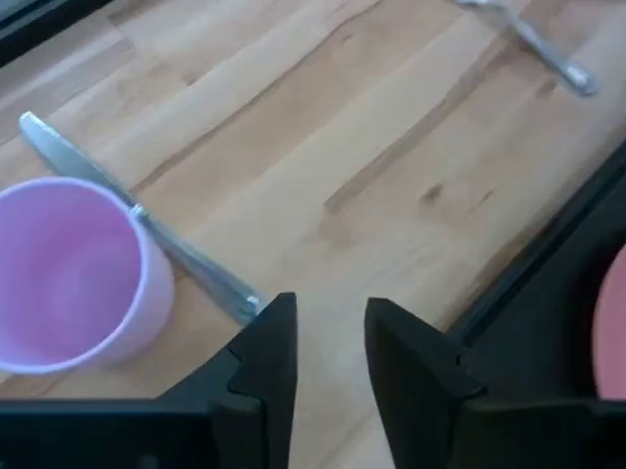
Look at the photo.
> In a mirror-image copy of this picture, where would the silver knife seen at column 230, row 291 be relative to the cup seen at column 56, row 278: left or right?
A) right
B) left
B
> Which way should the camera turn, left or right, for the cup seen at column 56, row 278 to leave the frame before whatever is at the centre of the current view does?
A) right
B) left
A
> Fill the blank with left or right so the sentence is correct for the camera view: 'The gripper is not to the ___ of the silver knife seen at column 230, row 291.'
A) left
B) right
A
